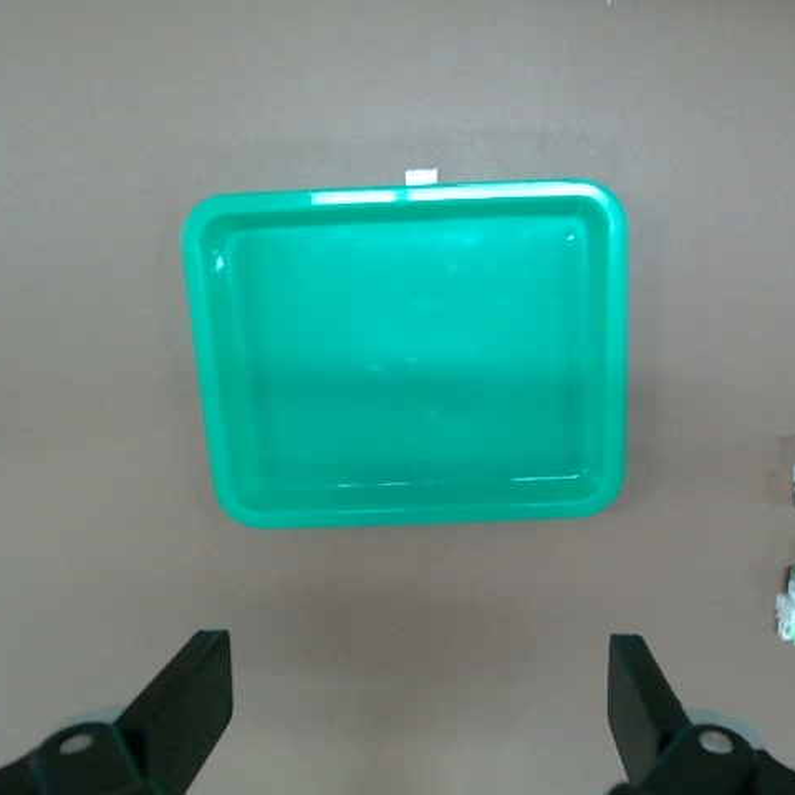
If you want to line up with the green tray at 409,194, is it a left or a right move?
Left.

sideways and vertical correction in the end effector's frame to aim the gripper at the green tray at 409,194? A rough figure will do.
Left by 3 cm, up by 19 cm.

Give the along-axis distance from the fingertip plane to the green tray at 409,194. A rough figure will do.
Approx. 32 cm.

